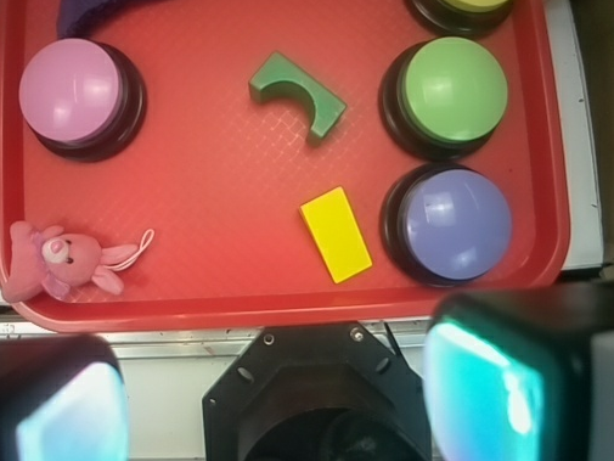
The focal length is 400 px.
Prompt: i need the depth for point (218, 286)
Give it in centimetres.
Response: Its depth is about 28.5 cm.

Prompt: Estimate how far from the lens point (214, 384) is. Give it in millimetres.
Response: Depth: 266 mm.

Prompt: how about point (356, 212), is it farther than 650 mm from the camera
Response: Nope.

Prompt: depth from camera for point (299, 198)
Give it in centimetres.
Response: About 29.0 cm.

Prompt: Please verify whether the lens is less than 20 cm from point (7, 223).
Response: Nope.

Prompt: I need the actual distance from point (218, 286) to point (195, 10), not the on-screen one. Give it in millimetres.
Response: My estimate is 208 mm.

